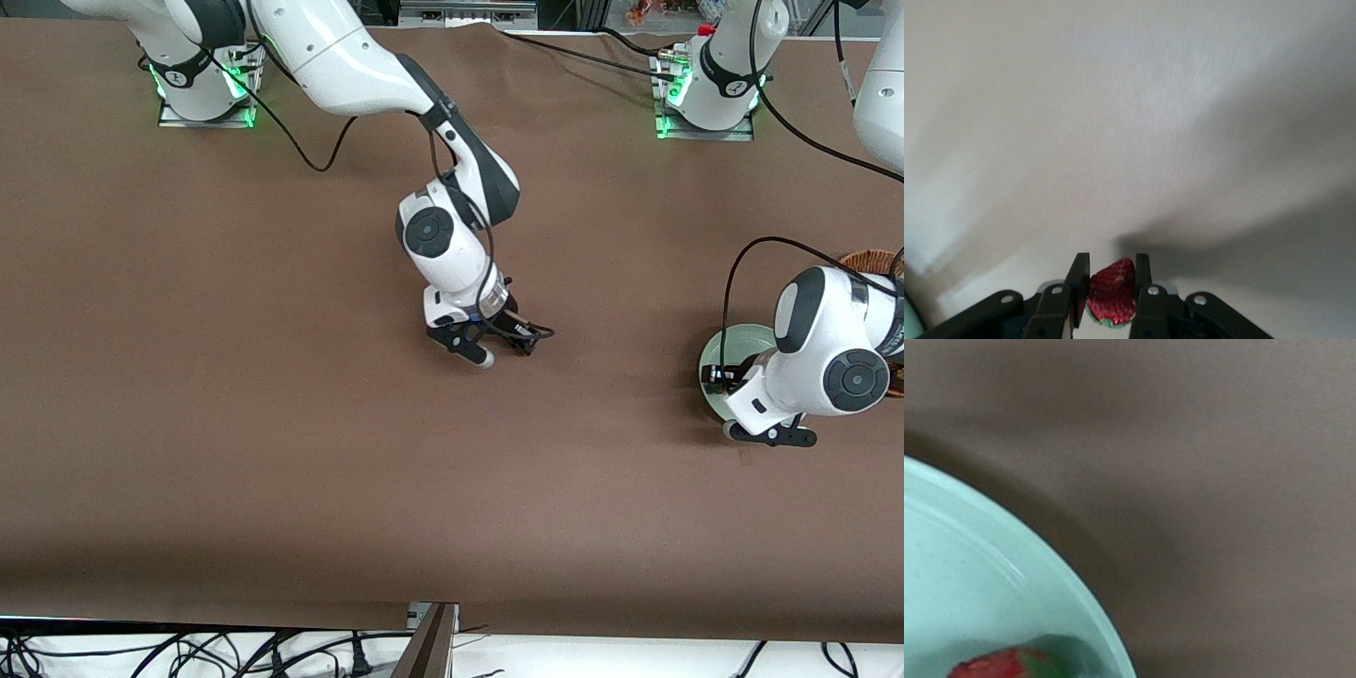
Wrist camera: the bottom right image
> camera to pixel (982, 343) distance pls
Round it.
0.17m
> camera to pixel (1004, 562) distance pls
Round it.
0.18m
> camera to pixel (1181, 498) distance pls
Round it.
0.19m
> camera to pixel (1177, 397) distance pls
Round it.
0.18m
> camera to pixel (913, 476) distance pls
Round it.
0.15m
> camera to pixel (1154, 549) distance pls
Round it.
0.19m
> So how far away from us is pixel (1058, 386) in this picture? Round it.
0.17m
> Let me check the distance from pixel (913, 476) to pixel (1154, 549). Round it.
0.07m
